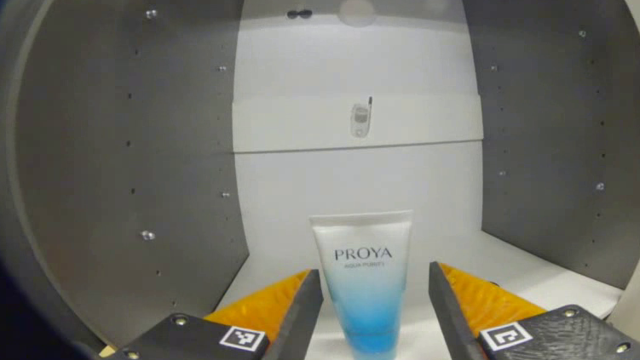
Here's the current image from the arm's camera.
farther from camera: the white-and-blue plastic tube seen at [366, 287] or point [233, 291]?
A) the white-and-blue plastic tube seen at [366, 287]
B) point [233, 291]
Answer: B
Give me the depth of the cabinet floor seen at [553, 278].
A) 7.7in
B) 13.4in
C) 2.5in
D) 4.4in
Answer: A
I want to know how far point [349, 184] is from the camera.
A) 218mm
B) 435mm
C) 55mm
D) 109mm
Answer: B
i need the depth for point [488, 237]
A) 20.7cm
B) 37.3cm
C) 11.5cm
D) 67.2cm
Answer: B
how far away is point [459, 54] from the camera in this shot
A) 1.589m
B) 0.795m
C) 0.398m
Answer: C
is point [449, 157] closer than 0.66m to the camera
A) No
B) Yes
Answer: B
